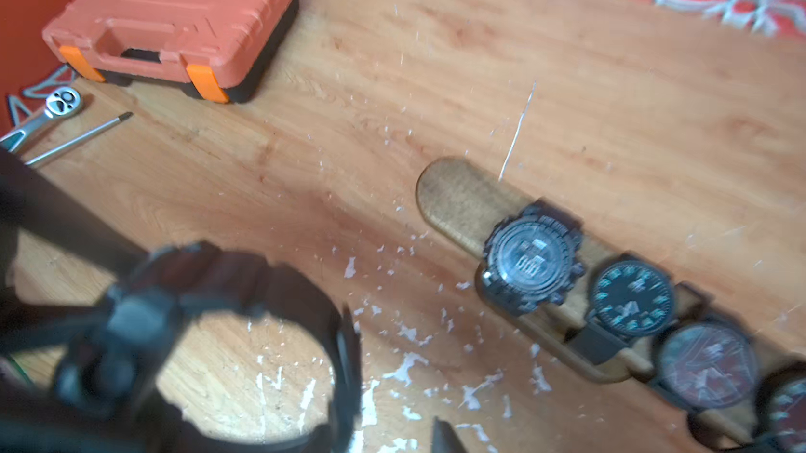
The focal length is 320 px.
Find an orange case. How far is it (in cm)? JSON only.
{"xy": [170, 30], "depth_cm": 36.7}
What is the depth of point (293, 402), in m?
0.26
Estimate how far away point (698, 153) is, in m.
0.32
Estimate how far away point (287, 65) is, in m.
0.42
